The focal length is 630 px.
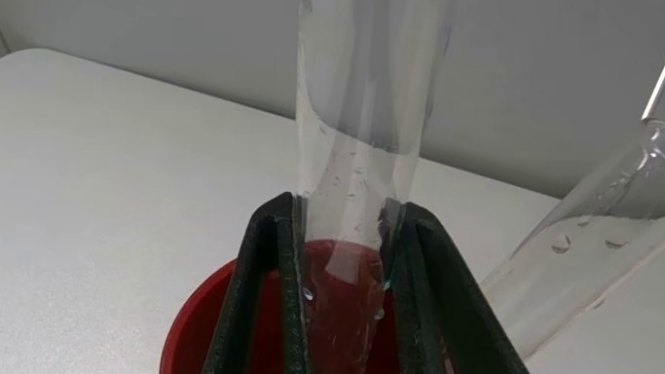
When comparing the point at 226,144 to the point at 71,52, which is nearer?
the point at 226,144

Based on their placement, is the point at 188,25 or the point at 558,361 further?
the point at 188,25

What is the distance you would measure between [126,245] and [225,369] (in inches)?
9.51

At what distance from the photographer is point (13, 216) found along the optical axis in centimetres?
32.8

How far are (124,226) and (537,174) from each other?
0.708 feet

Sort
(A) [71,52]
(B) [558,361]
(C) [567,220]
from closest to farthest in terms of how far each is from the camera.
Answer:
(B) [558,361] < (C) [567,220] < (A) [71,52]

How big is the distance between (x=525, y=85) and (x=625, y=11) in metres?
0.05

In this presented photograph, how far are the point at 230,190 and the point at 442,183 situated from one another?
0.11 m

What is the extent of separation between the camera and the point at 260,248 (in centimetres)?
11.8

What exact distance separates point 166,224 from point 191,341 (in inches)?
6.16

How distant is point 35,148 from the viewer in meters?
0.37

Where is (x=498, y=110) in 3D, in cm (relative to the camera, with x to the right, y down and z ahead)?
(8.0, -3.6, 31.6)

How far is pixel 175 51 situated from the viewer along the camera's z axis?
38.5cm

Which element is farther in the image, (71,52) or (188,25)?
(71,52)

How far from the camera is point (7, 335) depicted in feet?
0.90

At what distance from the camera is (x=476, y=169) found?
34.7 centimetres

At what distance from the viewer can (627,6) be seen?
25.9cm

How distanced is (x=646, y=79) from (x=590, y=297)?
0.10 meters

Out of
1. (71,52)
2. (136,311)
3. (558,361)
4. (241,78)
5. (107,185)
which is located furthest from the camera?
(71,52)

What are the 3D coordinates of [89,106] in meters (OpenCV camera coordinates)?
(-0.155, -0.051, 0.393)

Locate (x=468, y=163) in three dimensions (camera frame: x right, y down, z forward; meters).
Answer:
(0.073, -0.012, 0.346)

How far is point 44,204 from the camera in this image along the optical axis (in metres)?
0.33

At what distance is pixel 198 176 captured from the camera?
346 millimetres
